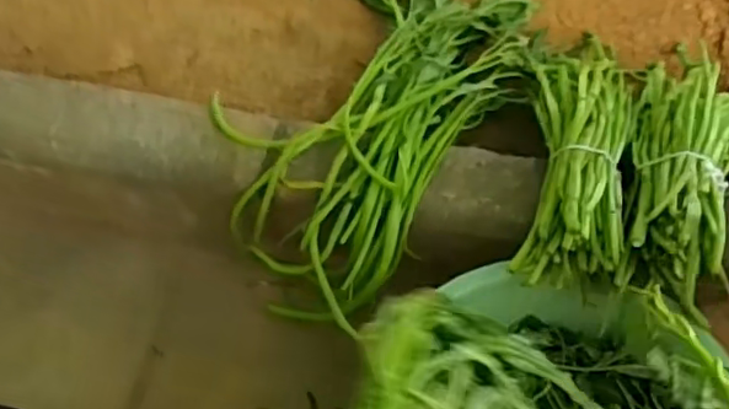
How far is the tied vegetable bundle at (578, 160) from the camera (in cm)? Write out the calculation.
Endpoints: (591, 38), (565, 283)
Actual span ≈ 24.2 cm
Span in pixels = √((591 − 565)² + (283 − 38)²) = 246 px
Focal length ≈ 730 px
Depth = focal length × actual span ÷ span in pixels = 730 × 24.2 ÷ 246 = 71.8 cm
